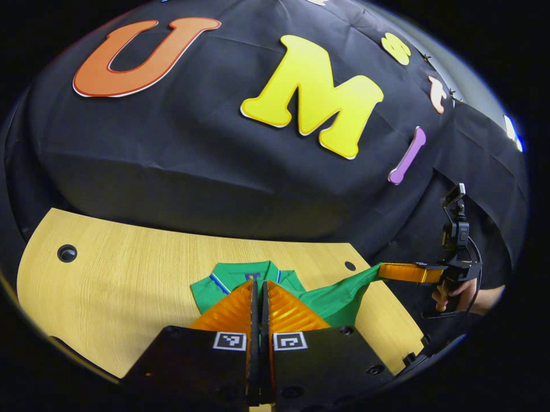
Tell me how far into the scene the spot at column 218, row 331 sits, measured from the camera.
A: 16.7 cm
B: 10.1 cm
C: 3.7 cm
D: 6.1 cm
D
Tell me how far it is between the spot at column 218, row 331 and the spot at column 295, row 172.
A: 25.4 cm
B: 39.8 cm
B
The spot at column 115, row 234 is how far from the camera?
A: 29.1 cm
B: 19.9 cm
A
